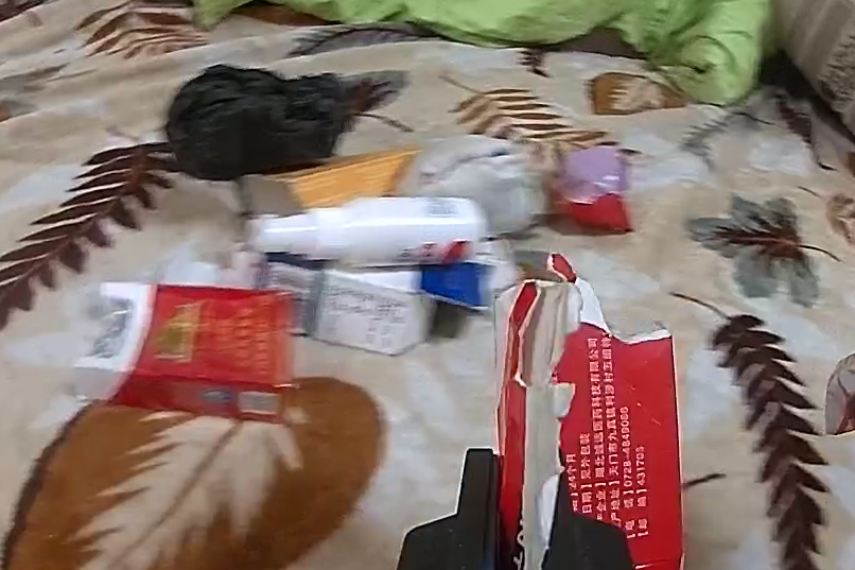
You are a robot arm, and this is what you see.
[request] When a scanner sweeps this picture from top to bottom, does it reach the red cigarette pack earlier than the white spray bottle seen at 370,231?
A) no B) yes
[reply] A
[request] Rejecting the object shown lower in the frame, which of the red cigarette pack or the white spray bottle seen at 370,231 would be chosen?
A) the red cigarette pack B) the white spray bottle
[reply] B
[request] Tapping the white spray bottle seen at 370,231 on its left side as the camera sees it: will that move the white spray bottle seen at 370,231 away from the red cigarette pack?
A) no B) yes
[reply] B
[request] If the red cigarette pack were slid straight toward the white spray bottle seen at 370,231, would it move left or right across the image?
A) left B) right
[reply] B
